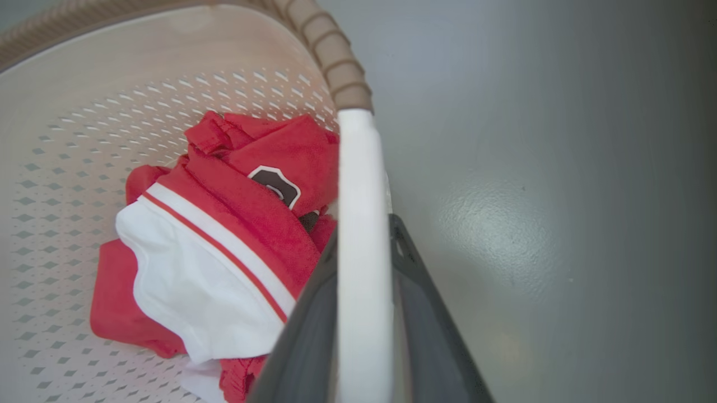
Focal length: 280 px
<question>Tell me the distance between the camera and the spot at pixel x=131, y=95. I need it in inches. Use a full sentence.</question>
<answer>The spot at pixel x=131, y=95 is at a depth of 6.6 inches.</answer>
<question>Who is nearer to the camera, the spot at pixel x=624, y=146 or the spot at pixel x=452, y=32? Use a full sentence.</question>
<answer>Looking at the spot at pixel x=624, y=146 and the spot at pixel x=452, y=32, what sits nearer the lens is the spot at pixel x=624, y=146.</answer>
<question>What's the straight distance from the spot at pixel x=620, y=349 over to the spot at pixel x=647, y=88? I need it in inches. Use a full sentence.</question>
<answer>The distance of the spot at pixel x=620, y=349 from the spot at pixel x=647, y=88 is about 6.5 inches.</answer>
